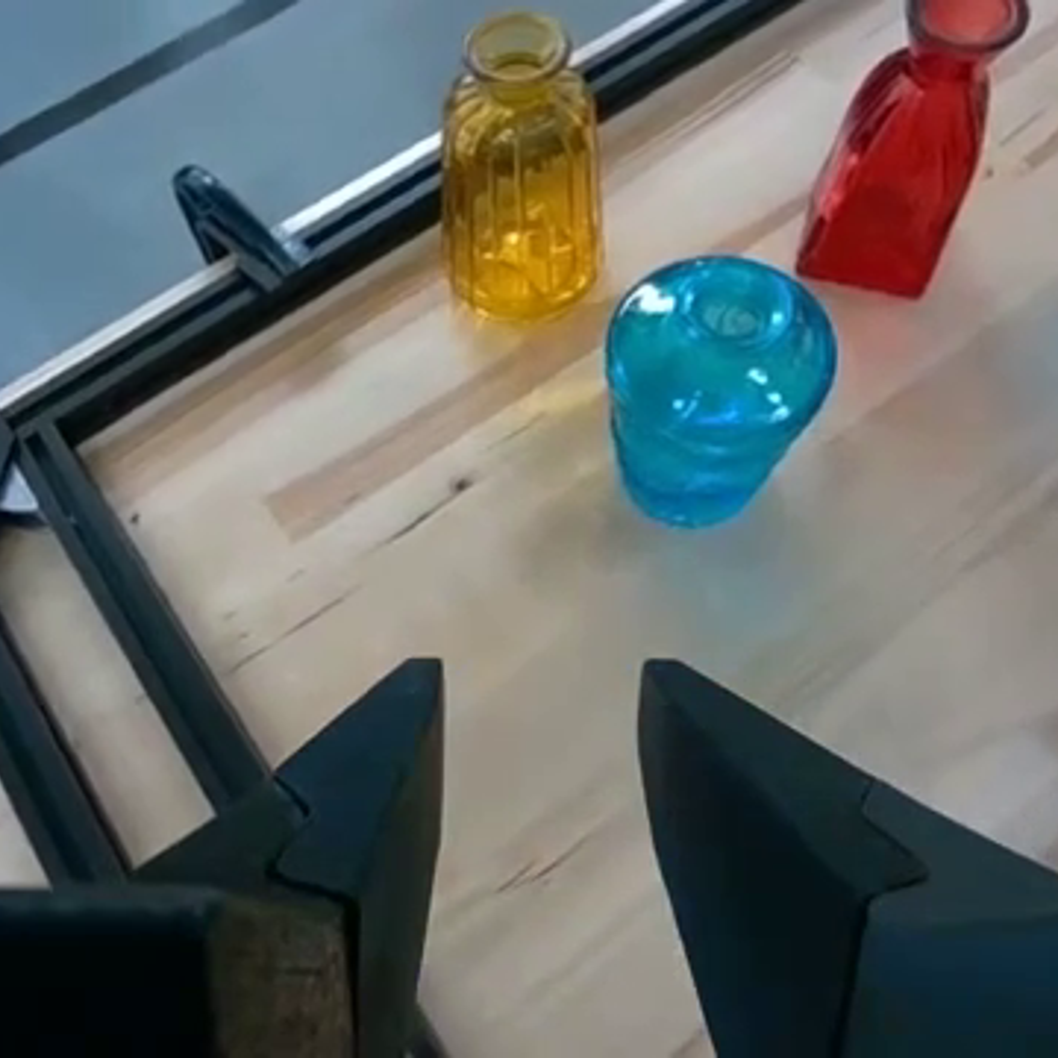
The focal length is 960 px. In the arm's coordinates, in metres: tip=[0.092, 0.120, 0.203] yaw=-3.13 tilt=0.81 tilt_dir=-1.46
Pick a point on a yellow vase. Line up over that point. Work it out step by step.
Yellow vase: pixel (524, 248)
Where the gripper would land: (571, 896)
Offset right in the image ≈ -0.007 m
Offset up in the image ≈ 0.225 m
Image right, in the arm's axes = (cos(yaw), sin(yaw)) = (cos(-3.13), sin(-3.13)) = (-1.000, -0.012)
Image up, in the arm's axes = (-sin(yaw), cos(yaw)) = (0.012, -1.000)
Move = offset right * image right + offset up * image up = -0.007 * (-1.000, -0.012) + 0.225 * (0.012, -1.000) = (0.010, -0.225) m
Target = tip + move = (0.092, 0.120) + (0.010, -0.225) = (0.102, -0.105) m
Length of the move = sqrt(0.010^2 + (-0.225)^2) = 0.225 m
Lined up already (within 0.02 m)? 0.225 >= 0.02, so no
